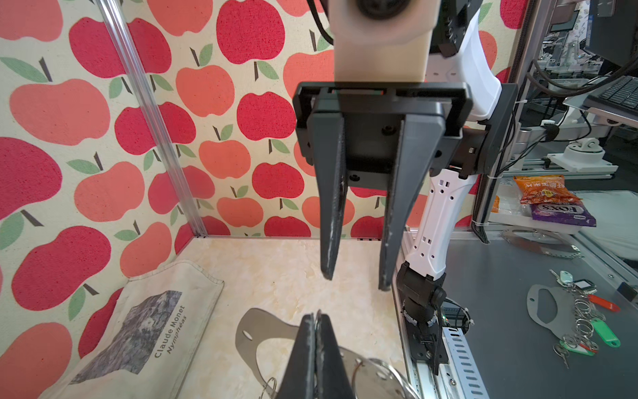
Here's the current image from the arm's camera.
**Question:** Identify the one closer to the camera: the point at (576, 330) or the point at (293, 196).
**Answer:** point at (576, 330)

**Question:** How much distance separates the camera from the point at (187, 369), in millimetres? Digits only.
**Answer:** 486

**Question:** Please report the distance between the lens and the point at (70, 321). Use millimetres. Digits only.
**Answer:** 524

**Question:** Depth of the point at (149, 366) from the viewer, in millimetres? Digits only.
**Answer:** 434

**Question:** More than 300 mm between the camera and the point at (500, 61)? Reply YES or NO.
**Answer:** YES

